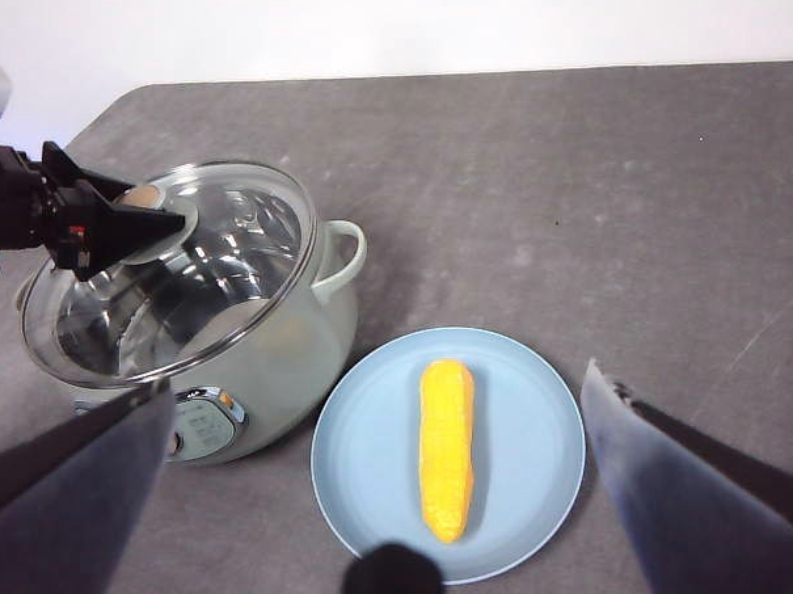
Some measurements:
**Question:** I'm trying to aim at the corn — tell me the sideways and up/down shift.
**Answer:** right 4.4 centimeters, then down 18.8 centimeters

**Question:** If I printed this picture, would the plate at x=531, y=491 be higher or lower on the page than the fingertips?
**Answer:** lower

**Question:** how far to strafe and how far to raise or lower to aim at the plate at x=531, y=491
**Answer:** right 10.3 centimeters, then down 21.4 centimeters

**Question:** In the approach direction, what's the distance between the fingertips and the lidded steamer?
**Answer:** 26.3 centimeters

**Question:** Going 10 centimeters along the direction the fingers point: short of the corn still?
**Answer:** yes

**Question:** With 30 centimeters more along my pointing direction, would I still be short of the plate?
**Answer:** no

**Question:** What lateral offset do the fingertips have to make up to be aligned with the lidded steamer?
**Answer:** left 7.2 centimeters

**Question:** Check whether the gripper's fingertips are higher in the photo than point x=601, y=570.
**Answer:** yes

